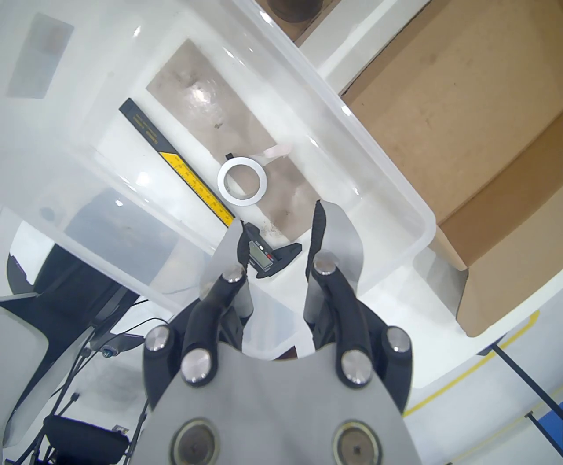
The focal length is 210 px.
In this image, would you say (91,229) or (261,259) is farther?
(261,259)

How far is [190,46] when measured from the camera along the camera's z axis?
0.174 m

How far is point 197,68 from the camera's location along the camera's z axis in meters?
0.182

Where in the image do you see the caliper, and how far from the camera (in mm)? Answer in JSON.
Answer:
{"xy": [193, 175], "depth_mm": 212}

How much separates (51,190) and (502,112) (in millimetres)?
443

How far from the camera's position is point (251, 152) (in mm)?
213

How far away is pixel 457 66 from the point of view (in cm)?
19.1

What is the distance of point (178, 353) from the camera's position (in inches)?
2.64

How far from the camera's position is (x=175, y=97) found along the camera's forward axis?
19.0cm

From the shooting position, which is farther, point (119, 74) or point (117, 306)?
point (117, 306)

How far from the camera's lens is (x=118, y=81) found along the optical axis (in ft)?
0.593

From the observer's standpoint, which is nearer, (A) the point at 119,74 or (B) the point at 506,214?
(A) the point at 119,74

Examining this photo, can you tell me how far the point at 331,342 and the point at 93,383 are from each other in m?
2.141

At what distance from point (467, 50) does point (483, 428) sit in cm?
373.9

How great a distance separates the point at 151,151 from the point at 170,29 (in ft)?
0.355

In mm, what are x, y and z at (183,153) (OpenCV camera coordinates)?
(-99, -71, 210)

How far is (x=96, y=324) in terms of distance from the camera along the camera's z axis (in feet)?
2.302

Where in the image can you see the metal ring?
(263,180)

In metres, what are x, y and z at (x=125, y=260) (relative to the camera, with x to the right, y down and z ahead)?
(-0.127, 0.030, 0.167)
